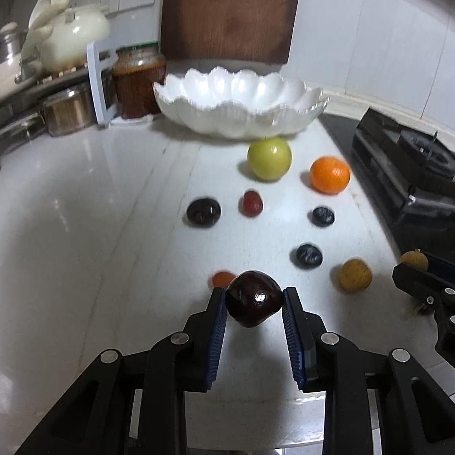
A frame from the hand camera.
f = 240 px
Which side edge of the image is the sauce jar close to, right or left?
left
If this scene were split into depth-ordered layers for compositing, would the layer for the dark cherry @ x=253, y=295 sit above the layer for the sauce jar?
yes
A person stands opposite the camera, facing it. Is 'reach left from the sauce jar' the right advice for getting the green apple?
yes
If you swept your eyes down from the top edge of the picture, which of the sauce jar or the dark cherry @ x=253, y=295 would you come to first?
the sauce jar
